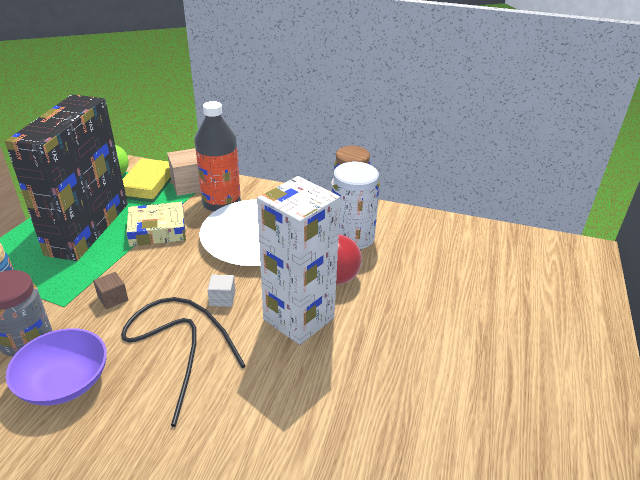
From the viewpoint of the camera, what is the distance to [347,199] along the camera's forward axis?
0.87m

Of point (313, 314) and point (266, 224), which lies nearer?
point (266, 224)

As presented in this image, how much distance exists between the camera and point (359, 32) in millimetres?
1211

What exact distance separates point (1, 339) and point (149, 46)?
3352 mm

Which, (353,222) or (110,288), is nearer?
(110,288)

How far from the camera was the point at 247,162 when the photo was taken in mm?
1488

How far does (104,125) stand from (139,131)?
6.310 feet

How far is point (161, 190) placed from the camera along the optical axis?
105.3 centimetres

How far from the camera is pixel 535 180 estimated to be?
1288 millimetres

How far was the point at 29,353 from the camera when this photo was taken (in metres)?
0.71

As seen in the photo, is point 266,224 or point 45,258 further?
point 45,258

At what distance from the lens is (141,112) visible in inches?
114.23

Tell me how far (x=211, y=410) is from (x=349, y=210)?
0.36m

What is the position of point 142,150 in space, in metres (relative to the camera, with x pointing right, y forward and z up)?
(-0.799, 2.584, 0.403)

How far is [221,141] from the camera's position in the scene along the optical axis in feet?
3.08

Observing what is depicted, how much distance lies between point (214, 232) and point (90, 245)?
0.20m

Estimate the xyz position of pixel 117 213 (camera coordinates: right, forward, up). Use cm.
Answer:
(-34.9, 99.0, 4.6)
